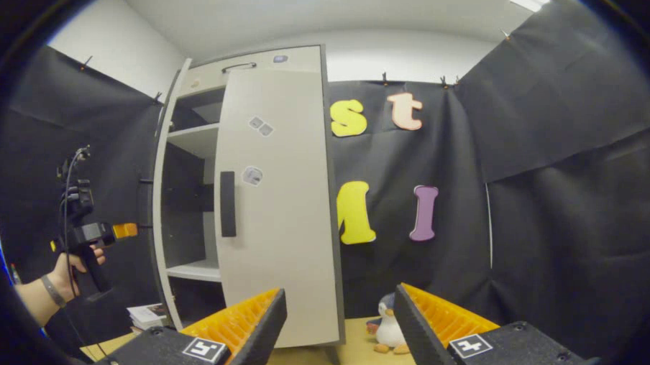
Seen from the camera, point (317, 264) lies at a depth of 19 in.
From the viewpoint of this photo, the toy penguin near (386, 327) is 24 in away.
distance from the cabinet near (245, 201) to the toy penguin near (386, 327) is roughly 25 in
Of point (388, 212) and the cabinet near (245, 201), the one sitting further away is point (388, 212).
The photo places point (341, 223) at a depth of 39 in.
